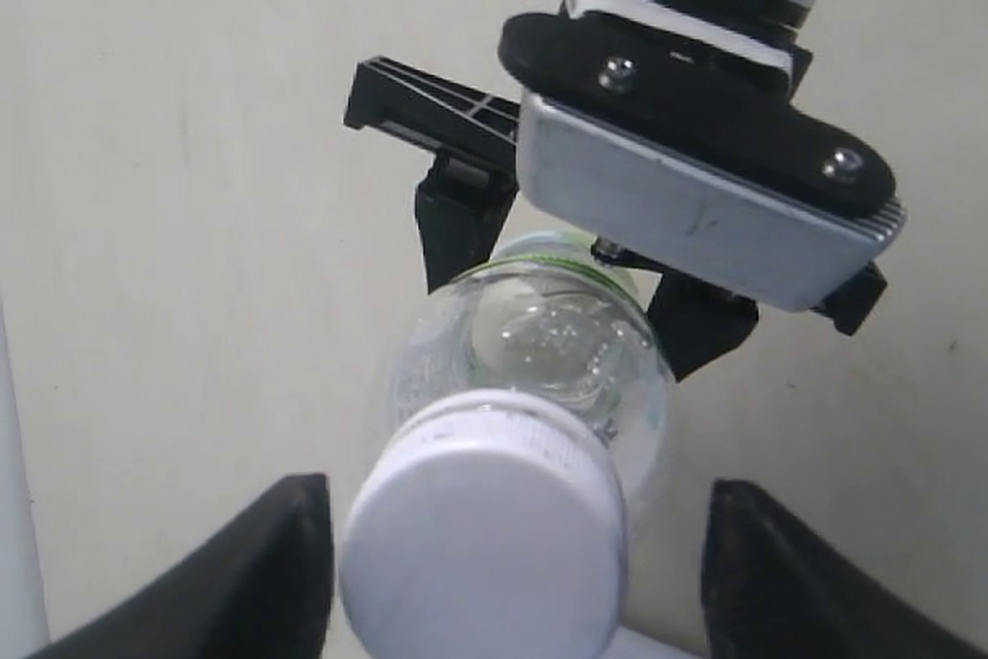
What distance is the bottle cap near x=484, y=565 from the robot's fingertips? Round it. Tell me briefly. My estimate: 0.02 m.
